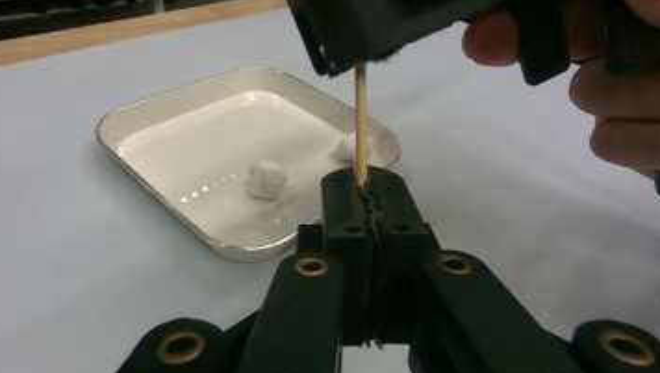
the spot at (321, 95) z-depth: 0.303 m
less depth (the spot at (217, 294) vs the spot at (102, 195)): the spot at (217, 294)
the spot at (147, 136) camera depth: 0.263 m
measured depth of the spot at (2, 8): 1.578 m
